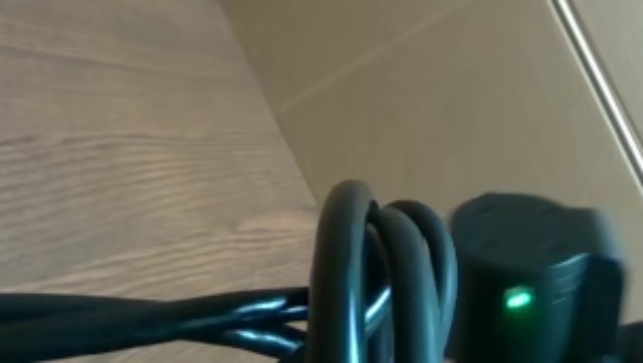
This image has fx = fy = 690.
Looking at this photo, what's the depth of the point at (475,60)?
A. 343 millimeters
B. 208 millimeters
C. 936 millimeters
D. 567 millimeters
C
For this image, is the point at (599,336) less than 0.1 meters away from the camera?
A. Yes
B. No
B
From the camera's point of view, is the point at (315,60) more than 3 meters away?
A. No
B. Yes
A
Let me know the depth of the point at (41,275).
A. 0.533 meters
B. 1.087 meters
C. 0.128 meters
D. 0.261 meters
A
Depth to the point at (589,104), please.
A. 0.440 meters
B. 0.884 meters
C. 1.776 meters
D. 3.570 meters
B
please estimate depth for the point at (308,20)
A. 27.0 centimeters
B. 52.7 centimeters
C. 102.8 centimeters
C
